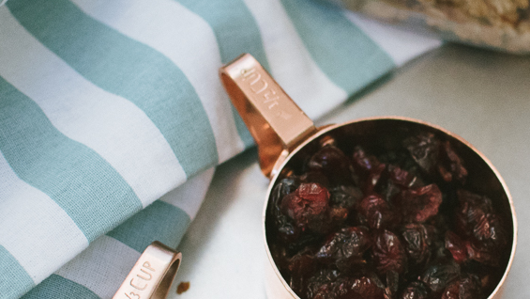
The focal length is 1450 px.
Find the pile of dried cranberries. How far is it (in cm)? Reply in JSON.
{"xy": [386, 235], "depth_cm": 44.7}
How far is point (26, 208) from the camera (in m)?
0.45
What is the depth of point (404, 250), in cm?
44.8
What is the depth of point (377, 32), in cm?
51.9
